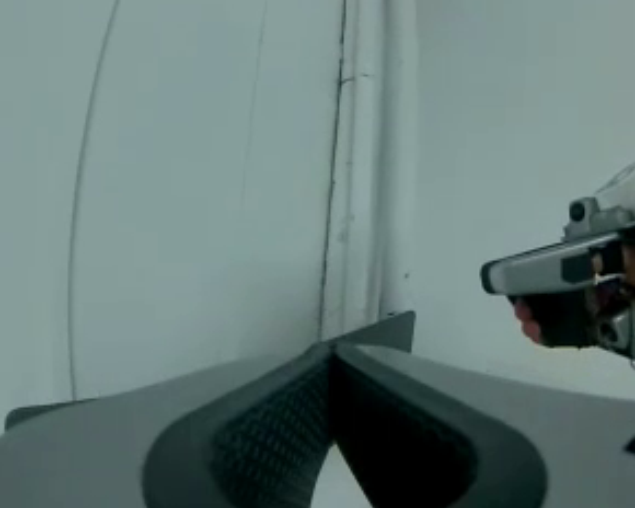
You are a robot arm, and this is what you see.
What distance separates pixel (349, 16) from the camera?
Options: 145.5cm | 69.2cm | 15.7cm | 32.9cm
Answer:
69.2cm
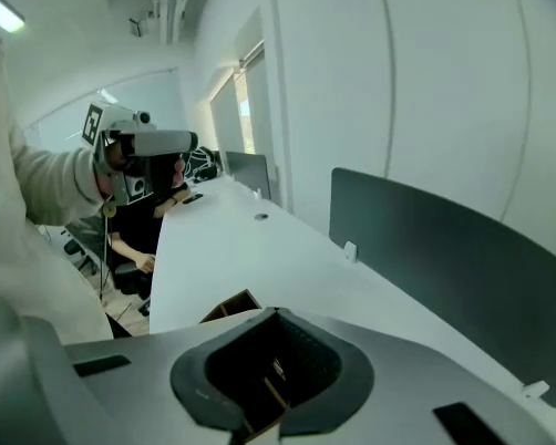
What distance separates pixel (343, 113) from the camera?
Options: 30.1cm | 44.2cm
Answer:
44.2cm
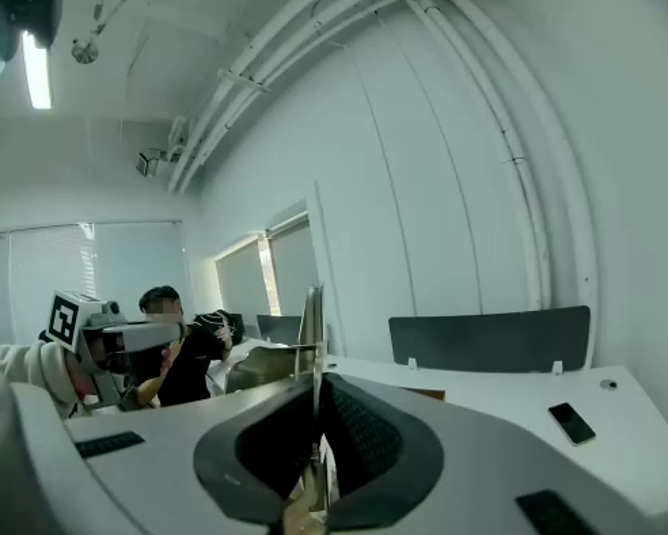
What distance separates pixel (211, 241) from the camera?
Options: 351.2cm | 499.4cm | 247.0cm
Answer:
247.0cm
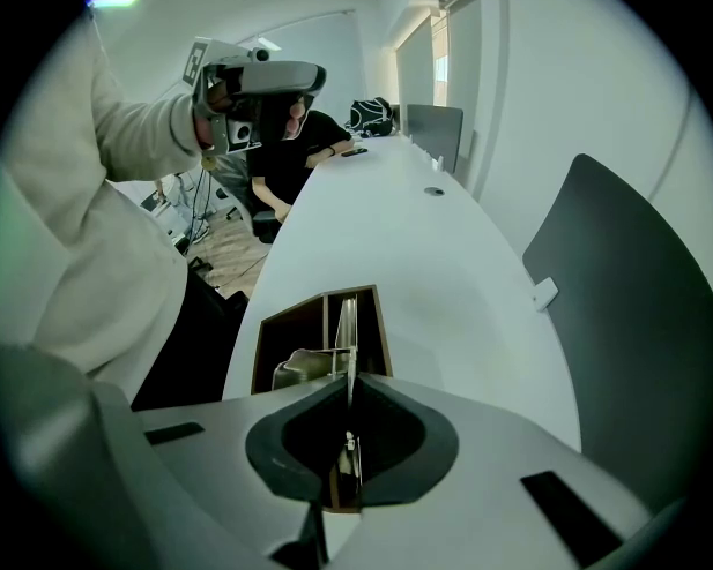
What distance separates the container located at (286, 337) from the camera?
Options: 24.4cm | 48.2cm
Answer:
24.4cm
